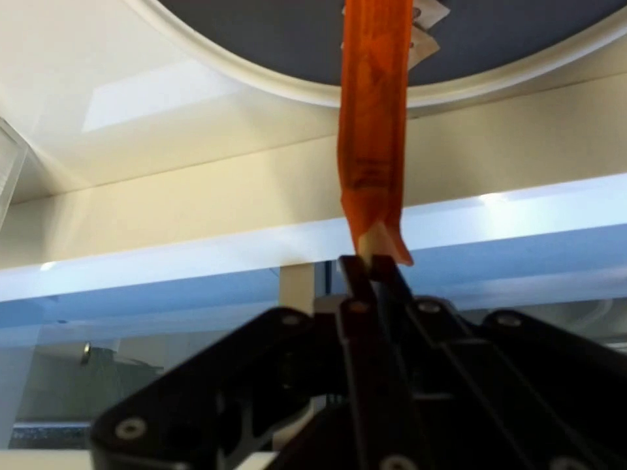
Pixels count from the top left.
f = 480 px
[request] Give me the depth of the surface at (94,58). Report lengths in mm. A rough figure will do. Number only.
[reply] 416
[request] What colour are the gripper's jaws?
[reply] Black.
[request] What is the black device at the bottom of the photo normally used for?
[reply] It is used for gripping and holding things.
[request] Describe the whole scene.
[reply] A black gripper reaches up from the bottom of the photo and holds the end of a long, thin orange item. Behind it is a pale surface with a round, dark-centred object with a light rim at the top. Below that, a shiny pale edge runs across the view, with bluish bands and glassy-looking areas underneath.
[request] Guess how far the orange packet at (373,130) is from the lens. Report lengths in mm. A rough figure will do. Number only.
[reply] 174
